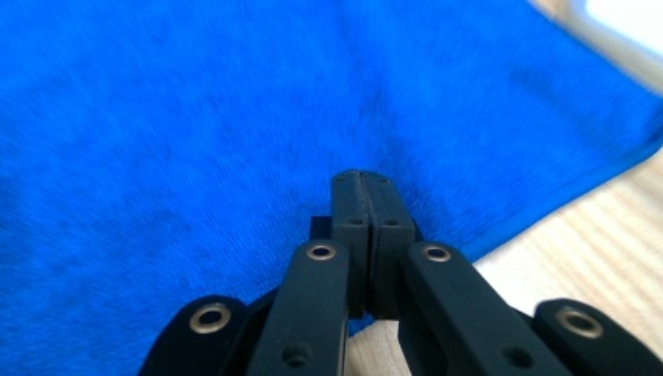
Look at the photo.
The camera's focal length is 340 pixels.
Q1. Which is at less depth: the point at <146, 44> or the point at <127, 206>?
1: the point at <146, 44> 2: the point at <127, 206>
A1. 2

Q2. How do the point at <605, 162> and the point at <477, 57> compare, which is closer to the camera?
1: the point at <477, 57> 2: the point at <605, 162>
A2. 2

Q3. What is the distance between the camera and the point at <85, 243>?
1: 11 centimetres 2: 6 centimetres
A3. 1

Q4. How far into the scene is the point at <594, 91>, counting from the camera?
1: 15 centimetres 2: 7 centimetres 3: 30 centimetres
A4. 1

